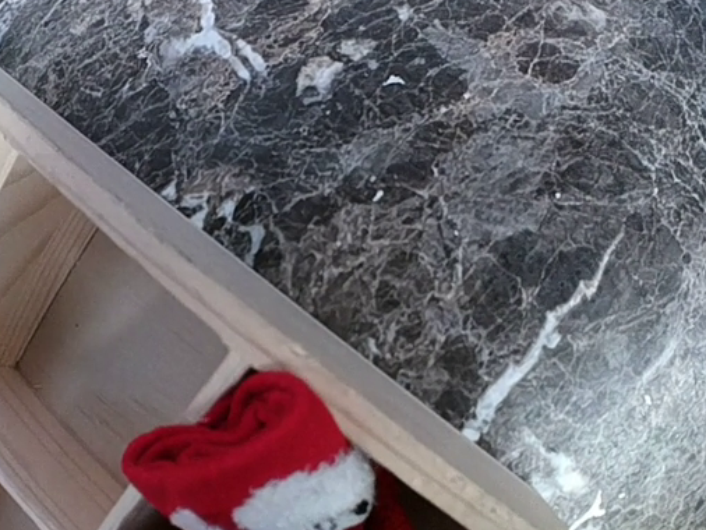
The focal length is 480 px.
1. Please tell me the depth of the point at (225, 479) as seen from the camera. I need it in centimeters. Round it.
6
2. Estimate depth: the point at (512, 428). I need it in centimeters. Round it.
12
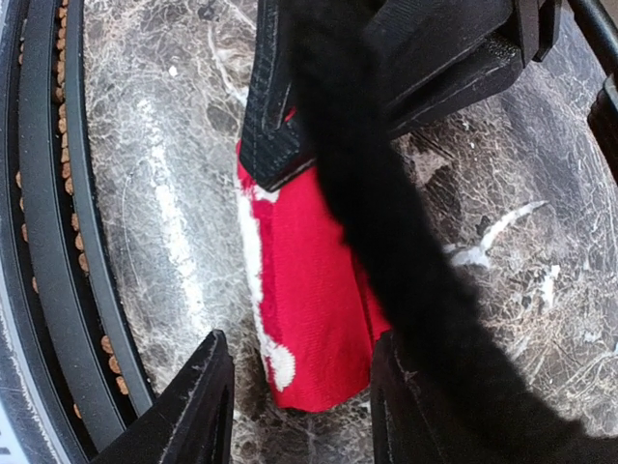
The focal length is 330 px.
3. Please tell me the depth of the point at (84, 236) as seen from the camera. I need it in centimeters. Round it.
11
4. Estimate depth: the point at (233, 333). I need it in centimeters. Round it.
11
